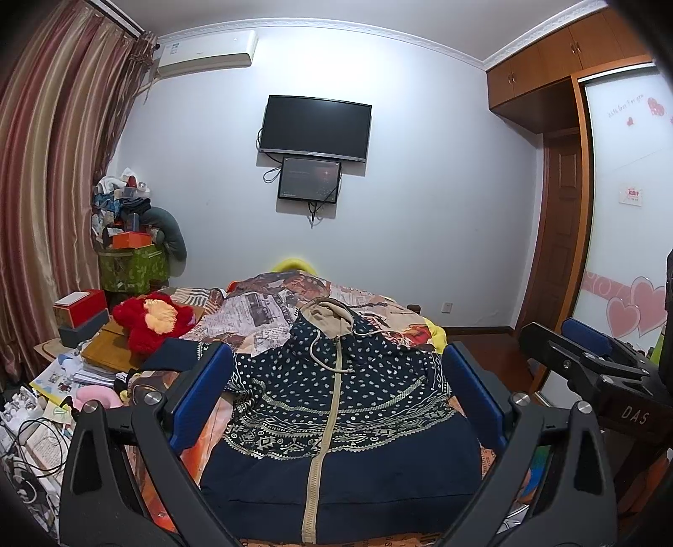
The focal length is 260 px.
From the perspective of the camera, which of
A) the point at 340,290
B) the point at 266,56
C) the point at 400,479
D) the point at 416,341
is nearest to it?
the point at 400,479

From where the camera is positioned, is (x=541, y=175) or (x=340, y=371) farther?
(x=541, y=175)

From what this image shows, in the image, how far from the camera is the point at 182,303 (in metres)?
1.058

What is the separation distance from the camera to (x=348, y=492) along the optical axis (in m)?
0.218

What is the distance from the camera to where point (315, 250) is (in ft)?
6.009

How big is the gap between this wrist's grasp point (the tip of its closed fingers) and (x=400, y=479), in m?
0.249

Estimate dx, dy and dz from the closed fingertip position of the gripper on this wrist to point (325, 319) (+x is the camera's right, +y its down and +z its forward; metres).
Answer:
(-0.032, 0.111, 0.631)

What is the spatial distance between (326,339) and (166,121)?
2031 millimetres

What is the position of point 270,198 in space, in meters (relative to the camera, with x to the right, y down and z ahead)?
(-0.461, -0.502, 1.711)

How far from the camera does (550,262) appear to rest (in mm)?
1765

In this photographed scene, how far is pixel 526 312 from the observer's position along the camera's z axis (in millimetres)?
1997

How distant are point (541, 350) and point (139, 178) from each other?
7.614 ft

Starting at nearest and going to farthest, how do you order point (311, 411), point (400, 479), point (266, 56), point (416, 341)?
1. point (400, 479)
2. point (311, 411)
3. point (416, 341)
4. point (266, 56)

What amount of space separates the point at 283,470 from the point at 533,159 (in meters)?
2.924

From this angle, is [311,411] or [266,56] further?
[266,56]

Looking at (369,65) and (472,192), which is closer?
(369,65)

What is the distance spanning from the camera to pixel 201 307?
100.6cm

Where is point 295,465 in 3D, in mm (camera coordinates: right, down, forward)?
(-54, 257, 268)

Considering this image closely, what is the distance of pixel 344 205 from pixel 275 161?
1.916 feet

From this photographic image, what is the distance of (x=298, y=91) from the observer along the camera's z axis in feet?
5.015

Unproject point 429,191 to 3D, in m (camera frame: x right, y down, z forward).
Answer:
(0.701, -0.598, 1.810)

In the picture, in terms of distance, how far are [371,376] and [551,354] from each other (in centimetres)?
51.7

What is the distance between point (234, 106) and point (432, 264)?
1.946 metres

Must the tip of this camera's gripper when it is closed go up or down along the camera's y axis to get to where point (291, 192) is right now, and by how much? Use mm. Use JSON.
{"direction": "up", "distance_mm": 549}

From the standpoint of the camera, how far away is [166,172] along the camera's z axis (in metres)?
1.549

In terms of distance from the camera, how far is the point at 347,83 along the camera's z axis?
5.078 feet

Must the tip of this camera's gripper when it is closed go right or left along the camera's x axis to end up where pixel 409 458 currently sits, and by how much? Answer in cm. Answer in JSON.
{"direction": "right", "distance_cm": 9.5}
